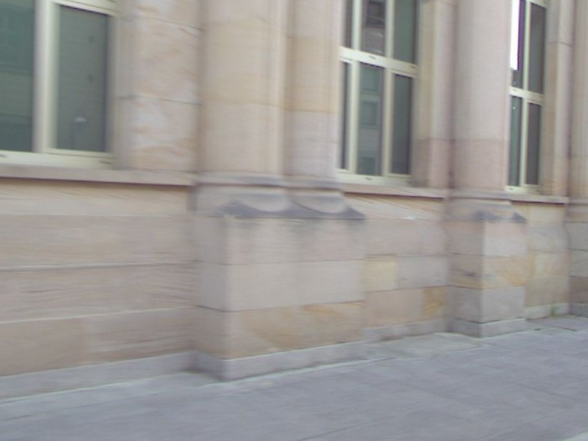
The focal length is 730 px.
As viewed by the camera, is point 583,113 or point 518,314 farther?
point 583,113

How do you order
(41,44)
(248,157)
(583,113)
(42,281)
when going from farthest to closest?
(583,113) > (248,157) > (41,44) > (42,281)

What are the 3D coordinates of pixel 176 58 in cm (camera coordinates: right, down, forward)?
(-96, -127, 587)

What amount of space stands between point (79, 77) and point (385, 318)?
382 cm

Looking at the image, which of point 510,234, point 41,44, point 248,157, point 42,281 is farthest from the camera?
point 510,234

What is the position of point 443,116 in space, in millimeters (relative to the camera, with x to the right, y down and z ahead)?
(1681, -1139, 8464)

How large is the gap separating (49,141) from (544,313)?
6.85m

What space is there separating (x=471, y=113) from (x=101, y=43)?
14.4ft

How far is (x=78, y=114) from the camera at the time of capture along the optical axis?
18.2 feet

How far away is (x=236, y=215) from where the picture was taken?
220 inches

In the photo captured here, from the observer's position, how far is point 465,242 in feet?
27.0

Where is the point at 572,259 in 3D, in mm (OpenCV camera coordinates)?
(3712, 502, 10216)

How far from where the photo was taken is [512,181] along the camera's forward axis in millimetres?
9817

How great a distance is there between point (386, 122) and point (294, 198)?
7.43ft

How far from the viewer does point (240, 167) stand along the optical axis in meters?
5.82

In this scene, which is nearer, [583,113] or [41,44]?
[41,44]

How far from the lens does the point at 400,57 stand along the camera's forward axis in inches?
353

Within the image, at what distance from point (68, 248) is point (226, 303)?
1.28m

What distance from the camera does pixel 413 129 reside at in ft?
27.6

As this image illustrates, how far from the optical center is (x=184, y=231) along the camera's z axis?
5.79 metres

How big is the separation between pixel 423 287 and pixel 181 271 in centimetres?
319

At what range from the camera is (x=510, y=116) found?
8.47 m
